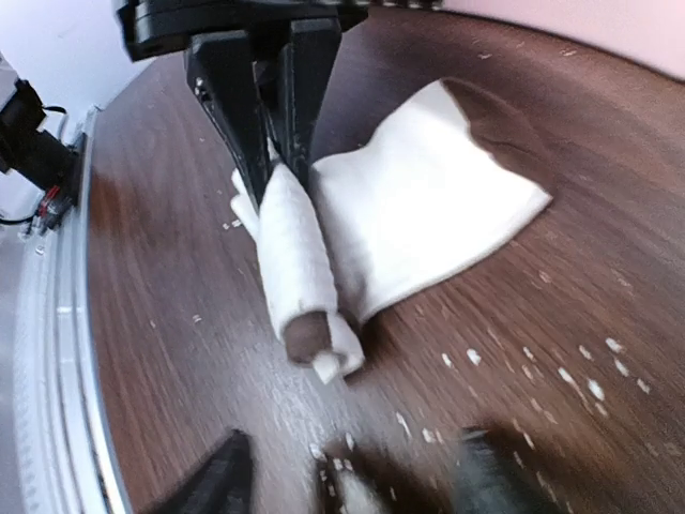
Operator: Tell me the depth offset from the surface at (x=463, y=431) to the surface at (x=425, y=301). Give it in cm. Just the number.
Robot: 2.6
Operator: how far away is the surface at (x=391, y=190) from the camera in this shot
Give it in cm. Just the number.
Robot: 14.5
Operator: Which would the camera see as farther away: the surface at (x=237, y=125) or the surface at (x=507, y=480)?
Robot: surface at (x=237, y=125)
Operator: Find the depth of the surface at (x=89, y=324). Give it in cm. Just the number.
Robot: 19.7
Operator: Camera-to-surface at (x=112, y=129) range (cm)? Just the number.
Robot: 37.4
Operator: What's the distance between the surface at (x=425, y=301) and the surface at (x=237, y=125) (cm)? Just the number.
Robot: 8.9
